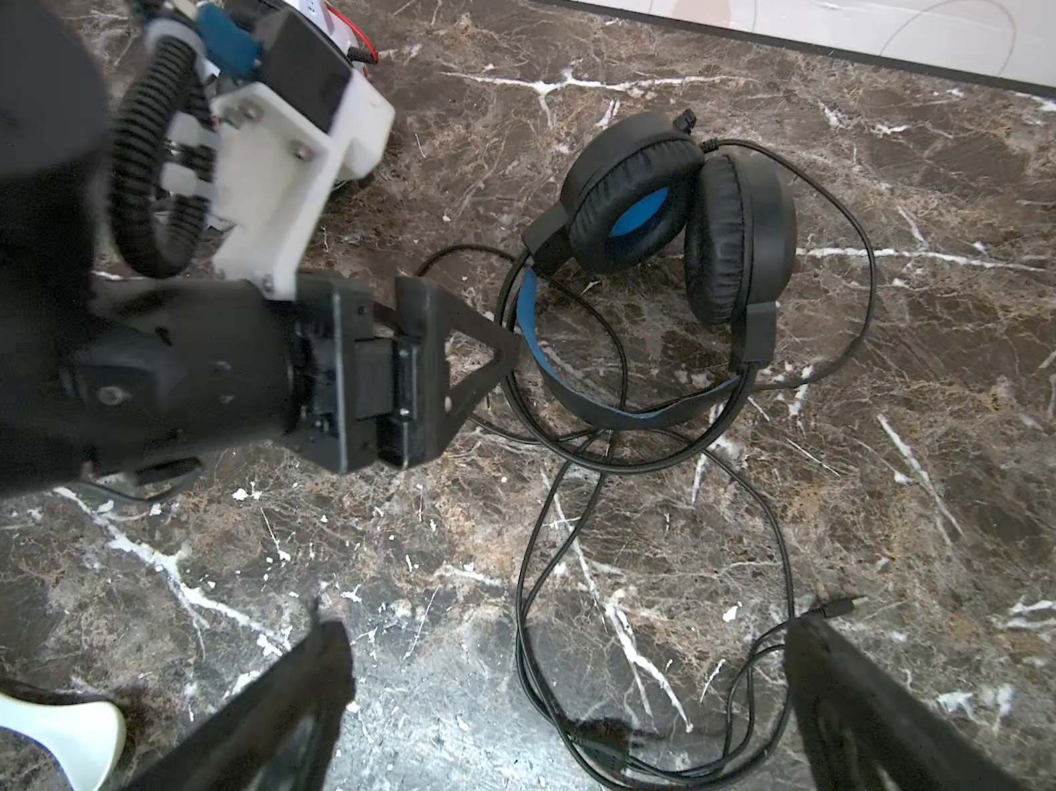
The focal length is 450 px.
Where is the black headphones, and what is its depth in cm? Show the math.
Location: (645, 185)
Edge pixels: (555, 204), (771, 359)
Span in the image = sqrt((771 - 555)^2 + (359 - 204)^2) = 266 px
True span ≈ 16.9 cm
Depth = focal length * true span / span in the image = 450 * 16.9 / 266 = 28.6 cm
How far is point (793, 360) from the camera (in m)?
0.329
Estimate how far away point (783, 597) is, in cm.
28.8
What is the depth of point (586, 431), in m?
0.321
